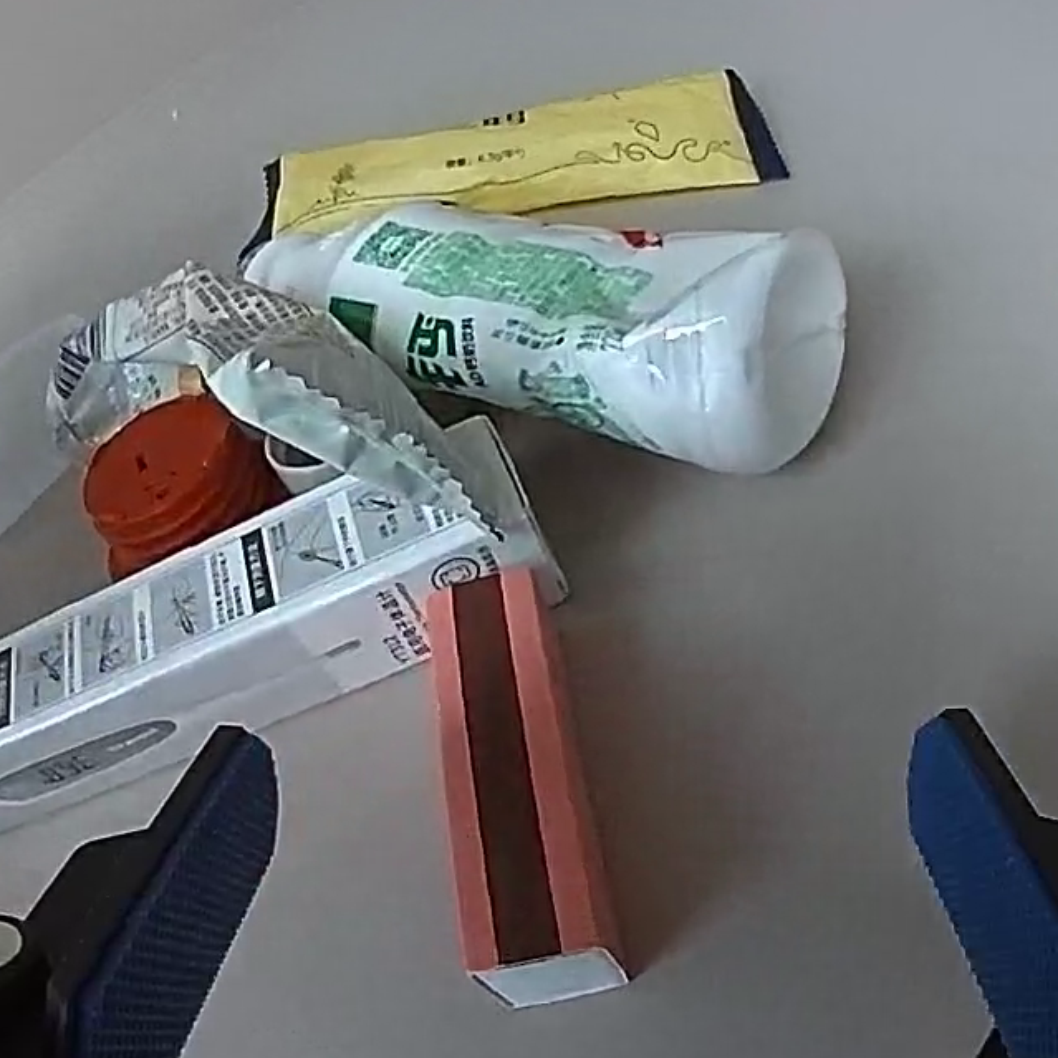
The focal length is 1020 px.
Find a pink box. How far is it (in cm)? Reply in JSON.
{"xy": [524, 785], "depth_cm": 13.6}
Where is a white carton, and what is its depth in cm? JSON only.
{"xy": [159, 669], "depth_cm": 15.8}
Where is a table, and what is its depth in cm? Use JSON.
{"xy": [921, 156], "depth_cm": 24.9}
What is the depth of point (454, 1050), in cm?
13.0
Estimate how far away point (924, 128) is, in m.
0.259
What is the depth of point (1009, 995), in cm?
8.0
